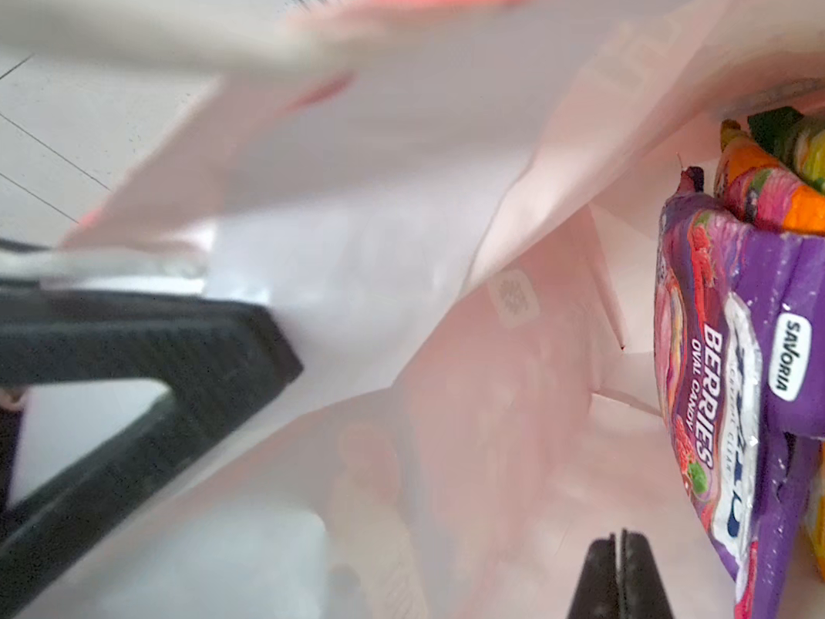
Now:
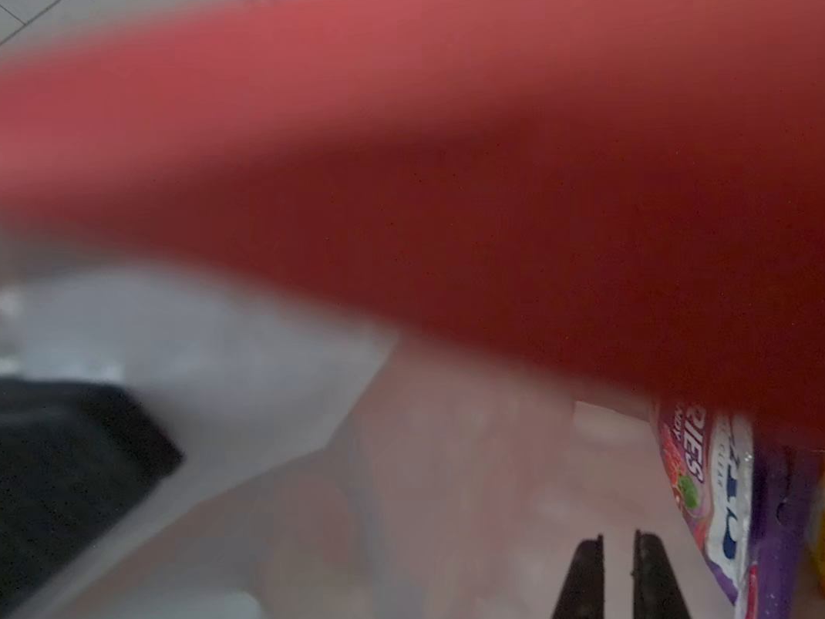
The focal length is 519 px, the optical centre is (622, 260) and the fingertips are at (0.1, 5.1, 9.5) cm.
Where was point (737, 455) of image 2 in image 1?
[744, 441]
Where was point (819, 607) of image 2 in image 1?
[815, 587]
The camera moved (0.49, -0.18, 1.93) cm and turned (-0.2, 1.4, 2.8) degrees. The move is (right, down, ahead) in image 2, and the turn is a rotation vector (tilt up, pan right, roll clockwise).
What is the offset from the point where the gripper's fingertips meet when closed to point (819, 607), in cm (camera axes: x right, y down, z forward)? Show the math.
Same point in image 1: (815, 587)
Lens distortion: small
Corrected for the turn = (815, 587) rotated by (0.2, -1.4, -2.8) degrees = (816, 572)
Parallax in y = 572 − 607 = -35 px
Pixels from centre = 572 − 260 = 312 px
Depth = (focal length × move down − pixels from centre × move ahead) / parallax = (519 × (-0.18) − 312 × 1.93) / (-35) = (-93.42 − 602.16) / (-35) = -695.58 / (-35) = 19.9 cm
Right of the camera ≈ 7.6 cm
Down from the camera ≈ 12.4 cm
From the fingertips = (right, down, depth) − fingertips = (7.6, 12.4, 19.9) − (0.1, 5.1, 9.5) = (7.5, 7.3, 10.4) cm
Would closing now pinch that exact spot? no
